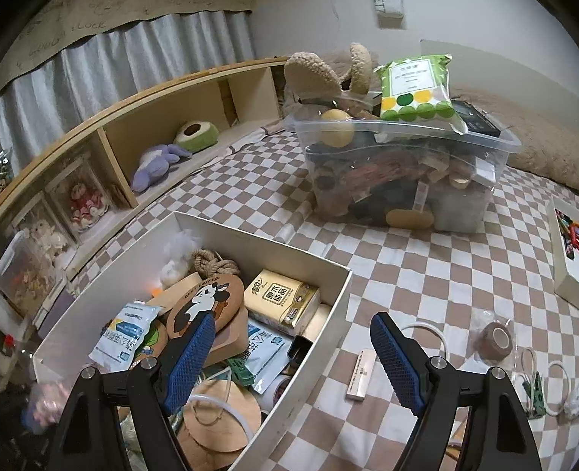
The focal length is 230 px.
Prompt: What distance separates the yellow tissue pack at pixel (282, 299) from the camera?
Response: Approximately 0.224 meters

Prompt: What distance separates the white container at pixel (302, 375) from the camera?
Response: Approximately 0.140 meters

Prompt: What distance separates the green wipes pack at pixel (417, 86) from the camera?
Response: Approximately 0.235 meters

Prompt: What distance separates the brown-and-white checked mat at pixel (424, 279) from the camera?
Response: Approximately 0.290 meters

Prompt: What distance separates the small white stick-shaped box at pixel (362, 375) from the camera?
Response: Approximately 0.195 meters

